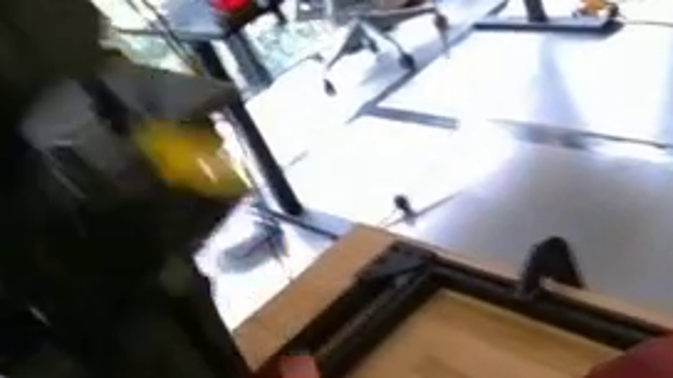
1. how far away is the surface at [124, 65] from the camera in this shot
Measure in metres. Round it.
0.3
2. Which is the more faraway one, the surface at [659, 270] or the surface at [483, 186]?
surface at [483, 186]
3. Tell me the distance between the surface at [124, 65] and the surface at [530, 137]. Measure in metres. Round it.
2.5
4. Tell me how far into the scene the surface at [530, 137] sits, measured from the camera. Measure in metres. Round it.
2.7
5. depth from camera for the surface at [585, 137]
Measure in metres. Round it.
2.6
